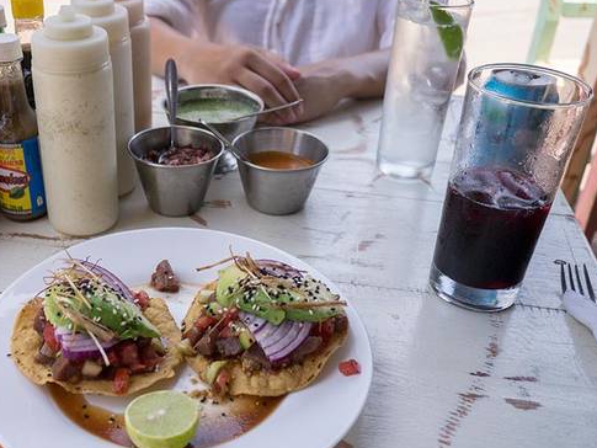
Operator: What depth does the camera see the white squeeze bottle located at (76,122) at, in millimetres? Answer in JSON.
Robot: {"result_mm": 706}
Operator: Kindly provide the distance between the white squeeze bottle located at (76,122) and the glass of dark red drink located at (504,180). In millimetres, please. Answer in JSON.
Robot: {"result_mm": 307}
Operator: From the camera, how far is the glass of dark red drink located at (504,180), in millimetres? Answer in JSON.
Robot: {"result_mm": 661}
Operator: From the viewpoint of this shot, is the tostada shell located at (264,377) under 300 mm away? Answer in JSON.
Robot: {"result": false}
